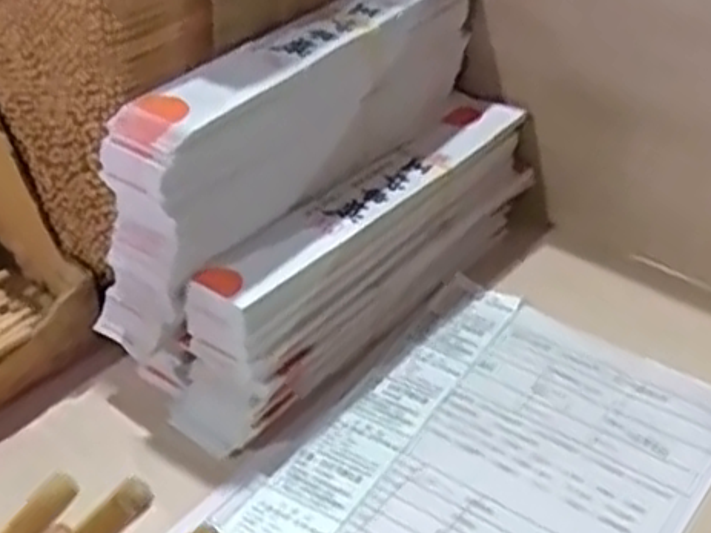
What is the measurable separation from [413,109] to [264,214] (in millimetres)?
148

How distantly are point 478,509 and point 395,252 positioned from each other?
17.1 cm

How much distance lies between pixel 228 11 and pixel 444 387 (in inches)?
9.95

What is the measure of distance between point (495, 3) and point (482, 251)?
170mm

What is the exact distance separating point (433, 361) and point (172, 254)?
0.179 metres

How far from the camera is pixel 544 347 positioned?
24.93 inches

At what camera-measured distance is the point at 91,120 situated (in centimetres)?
57.2

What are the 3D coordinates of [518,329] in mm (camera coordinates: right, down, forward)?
(103, 40, 642)

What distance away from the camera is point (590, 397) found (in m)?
0.596

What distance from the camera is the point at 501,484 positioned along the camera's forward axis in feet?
1.782

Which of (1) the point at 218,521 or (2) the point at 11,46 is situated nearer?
(1) the point at 218,521

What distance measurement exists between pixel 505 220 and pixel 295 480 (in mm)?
273

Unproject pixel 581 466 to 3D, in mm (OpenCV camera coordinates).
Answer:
(123, 109, 550)

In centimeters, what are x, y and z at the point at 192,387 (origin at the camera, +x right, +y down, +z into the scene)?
(-9.1, 6.8, 56.3)

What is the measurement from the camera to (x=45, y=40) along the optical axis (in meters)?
0.578

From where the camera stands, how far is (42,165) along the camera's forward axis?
611 millimetres

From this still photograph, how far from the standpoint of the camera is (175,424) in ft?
1.842

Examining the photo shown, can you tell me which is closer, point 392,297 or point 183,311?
point 183,311

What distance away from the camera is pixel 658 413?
1.908 feet

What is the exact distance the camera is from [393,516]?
525 millimetres

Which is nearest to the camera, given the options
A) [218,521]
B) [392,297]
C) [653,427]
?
[218,521]

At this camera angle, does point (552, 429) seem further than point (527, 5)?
No

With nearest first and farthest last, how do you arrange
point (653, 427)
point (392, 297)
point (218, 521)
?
point (218, 521), point (653, 427), point (392, 297)
